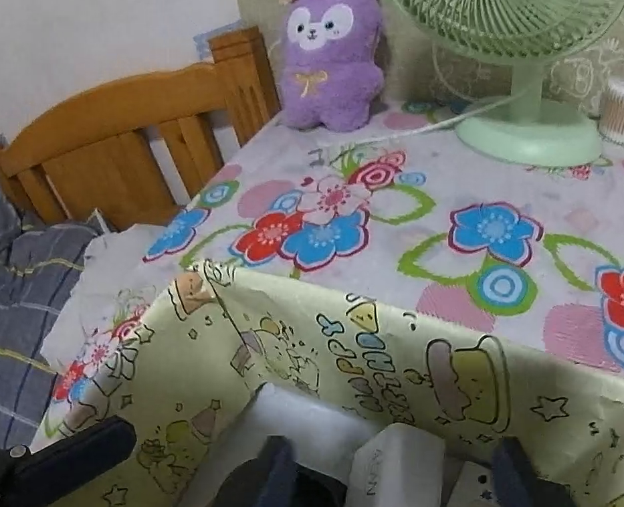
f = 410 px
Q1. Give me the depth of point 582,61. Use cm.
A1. 41.3 centimeters

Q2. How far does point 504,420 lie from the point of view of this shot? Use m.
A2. 0.127 meters

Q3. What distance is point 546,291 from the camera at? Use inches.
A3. 9.6 inches

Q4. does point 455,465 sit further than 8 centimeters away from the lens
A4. yes

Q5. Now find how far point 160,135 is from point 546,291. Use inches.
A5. 26.9 inches

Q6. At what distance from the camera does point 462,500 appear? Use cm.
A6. 13.8 centimeters

